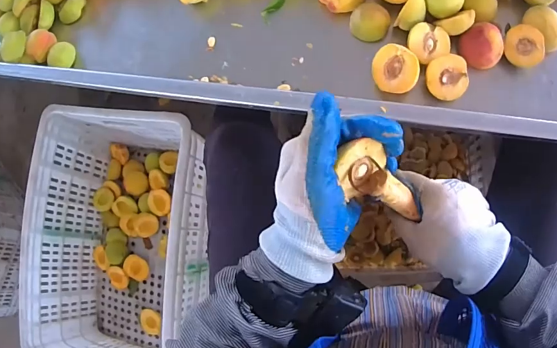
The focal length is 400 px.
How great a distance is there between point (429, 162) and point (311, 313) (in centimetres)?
43.9

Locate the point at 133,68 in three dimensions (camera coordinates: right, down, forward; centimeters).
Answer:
(-21.5, -14.6, 53.5)

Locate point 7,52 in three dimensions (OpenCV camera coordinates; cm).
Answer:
(-48.0, -18.4, 54.7)

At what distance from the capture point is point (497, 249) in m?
0.29

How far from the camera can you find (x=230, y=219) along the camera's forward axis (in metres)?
0.48

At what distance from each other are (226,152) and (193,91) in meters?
0.09

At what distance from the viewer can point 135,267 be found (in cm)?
86.5

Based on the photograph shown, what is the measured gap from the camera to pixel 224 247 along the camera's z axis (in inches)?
19.09

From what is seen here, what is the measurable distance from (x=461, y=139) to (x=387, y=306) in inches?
15.93

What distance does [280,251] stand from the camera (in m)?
0.29

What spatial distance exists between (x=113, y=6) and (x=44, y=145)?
0.33 metres

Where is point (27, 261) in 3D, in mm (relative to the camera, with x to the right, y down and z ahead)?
(-504, 193, 665)

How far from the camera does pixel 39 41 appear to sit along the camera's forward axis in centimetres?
54.4

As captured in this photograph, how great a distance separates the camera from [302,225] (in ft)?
0.93

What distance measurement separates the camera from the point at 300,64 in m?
0.49

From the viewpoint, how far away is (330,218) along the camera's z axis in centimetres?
28.8

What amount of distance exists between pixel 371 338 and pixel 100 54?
21.15 inches

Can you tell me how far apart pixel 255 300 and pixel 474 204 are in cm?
20.2
